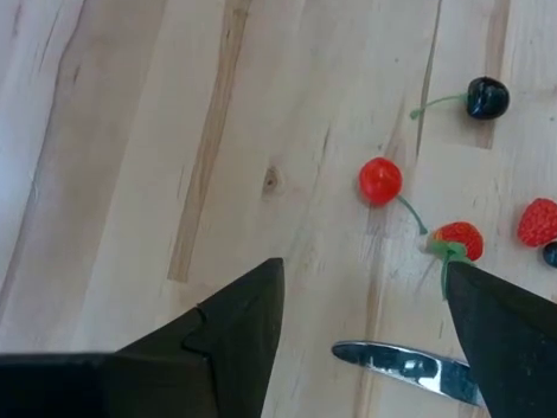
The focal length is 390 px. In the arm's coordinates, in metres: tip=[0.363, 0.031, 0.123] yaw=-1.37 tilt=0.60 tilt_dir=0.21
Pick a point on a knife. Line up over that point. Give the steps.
Knife: at (405, 365)
Spot straight below the gripper: (351, 290)
Error right in the image ≈ 0.029 m
Error up in the image ≈ -0.040 m
Image right, in the arm's axes = (cos(yaw), sin(yaw)) = (cos(-1.37), sin(-1.37)) = (0.199, -0.980)
Image up, in the arm's axes = (-sin(yaw), cos(yaw)) = (0.980, 0.199)
Move = error right · image right + error up · image up = 0.029 · (0.199, -0.980) + (-0.040) · (0.980, 0.199) = (-0.033, -0.036) m
Goal = tip + move = (0.363, 0.031) + (-0.033, -0.036) = (0.330, -0.005) m
Length of the move = √((-0.033)² + (-0.036)²) = 0.049 m
Already lined up (within 0.02 m)? 0.049 ≥ 0.02, so no
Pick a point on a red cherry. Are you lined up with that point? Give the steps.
Red cherry: at (381, 180)
Spot straight below the gripper: (351, 290)
Error right in the image ≈ 0.016 m
Error up in the image ≈ 0.058 m
Image right, in the arm's axes = (cos(yaw), sin(yaw)) = (cos(-1.37), sin(-1.37)) = (0.199, -0.980)
Image up, in the arm's axes = (-sin(yaw), cos(yaw)) = (0.980, 0.199)
Move = error right · image right + error up · image up = 0.016 · (0.199, -0.980) + 0.058 · (0.980, 0.199) = (0.060, -0.004) m
Goal = tip + move = (0.363, 0.031) + (0.060, -0.004) = (0.423, 0.027) m
Length of the move = √(0.060² + (-0.004)²) = 0.060 m
Lined up (within 0.02 m)? 0.060 ≥ 0.02, so no
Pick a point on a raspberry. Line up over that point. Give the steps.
Raspberry: at (543, 223)
Spot straight below the gripper: (351, 290)
Error right in the image ≈ 0.104 m
Error up in the image ≈ 0.035 m
Image right, in the arm's axes = (cos(yaw), sin(yaw)) = (cos(-1.37), sin(-1.37)) = (0.199, -0.980)
Image up, in the arm's axes = (-sin(yaw), cos(yaw)) = (0.980, 0.199)
Move = error right · image right + error up · image up = 0.104 · (0.199, -0.980) + 0.035 · (0.980, 0.199) = (0.055, -0.095) m
Goal = tip + move = (0.363, 0.031) + (0.055, -0.095) = (0.418, -0.064) m
Length of the move = √(0.055² + (-0.095)²) = 0.110 m
Already lined up (within 0.02 m)? 0.110 ≥ 0.02, so no
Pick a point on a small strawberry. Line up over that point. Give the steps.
Small strawberry: at (460, 237)
Spot straight below the gripper: (351, 290)
Error right in the image ≈ 0.059 m
Error up in the image ≈ 0.028 m
Image right, in the arm's axes = (cos(yaw), sin(yaw)) = (cos(-1.37), sin(-1.37)) = (0.199, -0.980)
Image up, in the arm's axes = (-sin(yaw), cos(yaw)) = (0.980, 0.199)
Move = error right · image right + error up · image up = 0.059 · (0.199, -0.980) + 0.028 · (0.980, 0.199) = (0.039, -0.052) m
Goal = tip + move = (0.363, 0.031) + (0.039, -0.052) = (0.402, -0.021) m
Length of the move = √(0.039² + (-0.052)²) = 0.065 m
Already lined up (within 0.02 m)? 0.065 ≥ 0.02, so no
